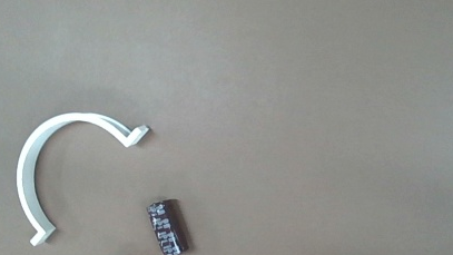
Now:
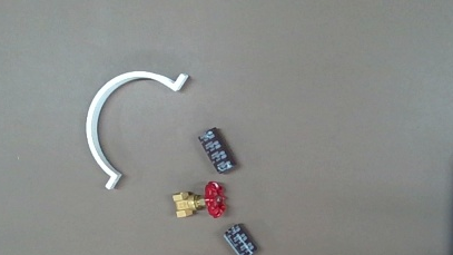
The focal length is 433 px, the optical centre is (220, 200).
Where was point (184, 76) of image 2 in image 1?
[142, 129]
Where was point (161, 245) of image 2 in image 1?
out of view
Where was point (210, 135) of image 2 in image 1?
[161, 210]
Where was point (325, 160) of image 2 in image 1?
out of view
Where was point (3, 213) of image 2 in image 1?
out of view
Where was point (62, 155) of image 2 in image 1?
out of view
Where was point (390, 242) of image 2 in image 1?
out of view
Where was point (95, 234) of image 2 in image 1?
out of view
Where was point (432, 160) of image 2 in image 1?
out of view
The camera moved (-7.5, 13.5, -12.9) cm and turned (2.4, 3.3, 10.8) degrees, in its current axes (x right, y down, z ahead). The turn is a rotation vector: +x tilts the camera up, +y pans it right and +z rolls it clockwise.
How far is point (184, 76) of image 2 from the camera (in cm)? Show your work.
Same point in image 1: (142, 129)
Lens distortion: small
With the camera's turn undone = (142, 129) rotated by (-2.4, -3.3, -10.8) degrees = (106, 165)
Shift in y = 165 - 76 = 89 px
Pixels from centre = 165 - 200 = -35 px
Depth = (focal length * move down - pixels from centre * move ahead) / shift = (433 * 13.5 - (-35) * (-12.9)) / 89 = (5845.5 - 451.5) / 89 = 5394 / 89 = 60.6 cm
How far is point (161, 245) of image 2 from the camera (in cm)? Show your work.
Same point in image 1: out of view, so can't triangulate
Estimated depth: about 66.3 cm
